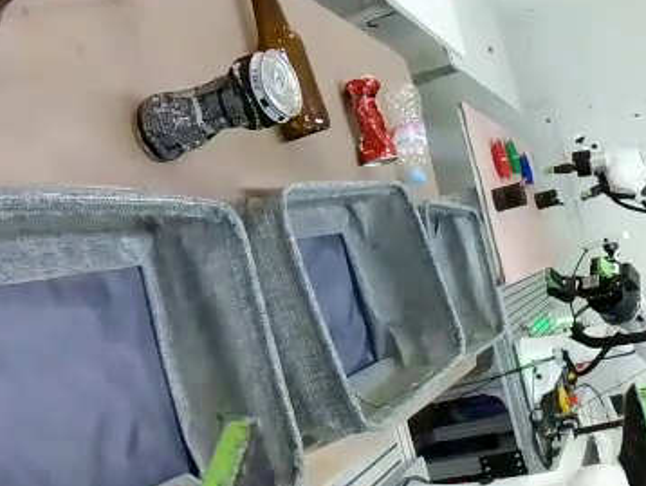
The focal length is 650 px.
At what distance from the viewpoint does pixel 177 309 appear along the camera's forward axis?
0.494 m

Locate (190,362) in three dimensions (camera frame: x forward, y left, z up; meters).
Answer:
(0.492, 0.103, -0.090)

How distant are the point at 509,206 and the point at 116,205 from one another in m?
1.832

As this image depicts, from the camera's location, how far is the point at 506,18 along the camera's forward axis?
3.569m

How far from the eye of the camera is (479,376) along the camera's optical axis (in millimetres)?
1995

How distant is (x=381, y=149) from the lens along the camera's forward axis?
0.891 m

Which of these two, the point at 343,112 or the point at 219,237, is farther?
the point at 343,112

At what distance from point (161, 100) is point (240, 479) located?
438 mm

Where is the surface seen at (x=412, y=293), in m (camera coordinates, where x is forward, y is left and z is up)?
(0.777, -0.106, -0.061)

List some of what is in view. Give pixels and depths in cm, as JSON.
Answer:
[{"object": "black can", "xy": [212, 111], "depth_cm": 49.5}, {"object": "red can", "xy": [365, 118], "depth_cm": 88.9}]

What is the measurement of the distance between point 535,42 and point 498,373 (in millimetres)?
2342

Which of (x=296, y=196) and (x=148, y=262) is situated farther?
(x=296, y=196)

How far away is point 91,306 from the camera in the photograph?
43.4 centimetres

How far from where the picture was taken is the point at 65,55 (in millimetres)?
463

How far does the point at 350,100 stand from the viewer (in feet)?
2.933

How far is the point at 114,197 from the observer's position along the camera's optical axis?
1.241ft

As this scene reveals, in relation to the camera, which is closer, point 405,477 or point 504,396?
point 405,477
